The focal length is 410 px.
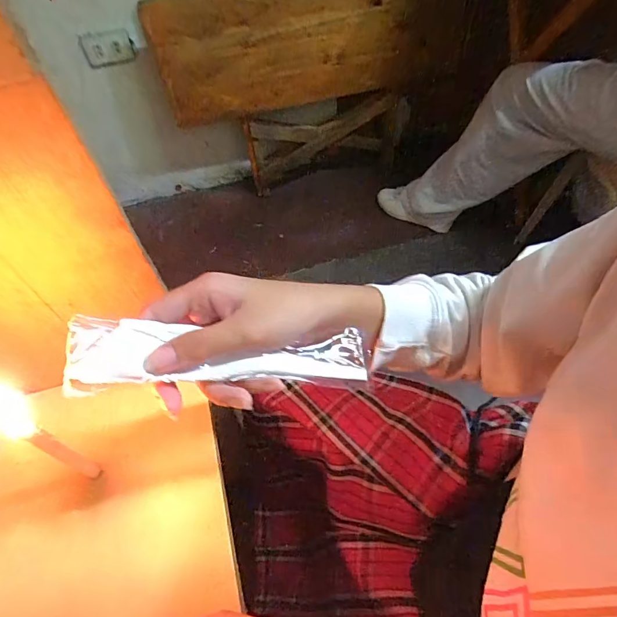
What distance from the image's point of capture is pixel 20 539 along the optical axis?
0.378m

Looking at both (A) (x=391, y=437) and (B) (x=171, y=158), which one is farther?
(B) (x=171, y=158)

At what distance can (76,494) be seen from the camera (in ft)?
1.301

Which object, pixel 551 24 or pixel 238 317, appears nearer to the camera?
pixel 238 317

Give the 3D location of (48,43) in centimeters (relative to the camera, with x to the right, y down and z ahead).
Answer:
(-66.7, -67.9, 106.3)

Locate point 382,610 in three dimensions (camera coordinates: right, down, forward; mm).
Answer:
(79, 323, 443)

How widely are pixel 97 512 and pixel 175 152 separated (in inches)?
50.76

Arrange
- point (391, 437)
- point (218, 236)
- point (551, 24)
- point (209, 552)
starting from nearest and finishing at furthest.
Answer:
point (209, 552) < point (391, 437) < point (551, 24) < point (218, 236)

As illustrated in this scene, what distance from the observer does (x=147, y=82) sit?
1.186 metres

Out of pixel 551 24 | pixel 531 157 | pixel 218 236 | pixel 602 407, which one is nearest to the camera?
pixel 602 407

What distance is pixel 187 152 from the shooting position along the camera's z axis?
143.3 cm

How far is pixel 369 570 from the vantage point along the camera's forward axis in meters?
0.475

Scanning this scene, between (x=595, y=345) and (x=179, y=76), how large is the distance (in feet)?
4.153

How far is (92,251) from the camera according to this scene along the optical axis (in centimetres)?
33.7

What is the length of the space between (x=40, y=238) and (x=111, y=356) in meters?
0.145

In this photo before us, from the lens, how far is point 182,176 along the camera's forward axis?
1519mm

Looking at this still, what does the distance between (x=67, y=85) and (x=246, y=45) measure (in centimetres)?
51.1

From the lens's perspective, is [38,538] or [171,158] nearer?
[38,538]

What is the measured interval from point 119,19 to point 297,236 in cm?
77.1

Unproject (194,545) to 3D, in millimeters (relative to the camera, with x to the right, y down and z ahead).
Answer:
(-103, 216, 377)

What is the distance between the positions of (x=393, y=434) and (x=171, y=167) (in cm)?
131.5

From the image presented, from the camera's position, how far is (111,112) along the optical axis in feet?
4.130

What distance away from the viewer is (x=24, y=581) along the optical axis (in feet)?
1.174
